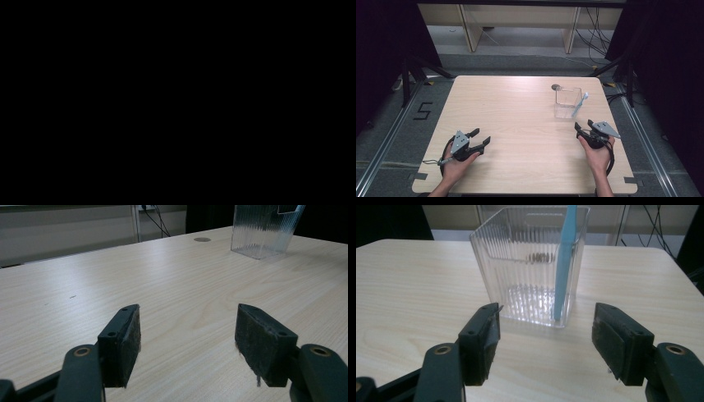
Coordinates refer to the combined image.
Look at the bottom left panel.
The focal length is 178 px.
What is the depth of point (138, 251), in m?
0.415
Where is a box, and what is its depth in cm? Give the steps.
Location: (265, 229)
Edge pixels: (232, 232), (294, 232)
Size in the image = 294 - 232 = 62 px
Actual size ≈ 12.3 cm
Depth = focal length × actual size / size in the image = 178 × 12.3 / 62 = 35.3 cm
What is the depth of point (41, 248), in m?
1.229
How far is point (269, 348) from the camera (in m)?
0.071
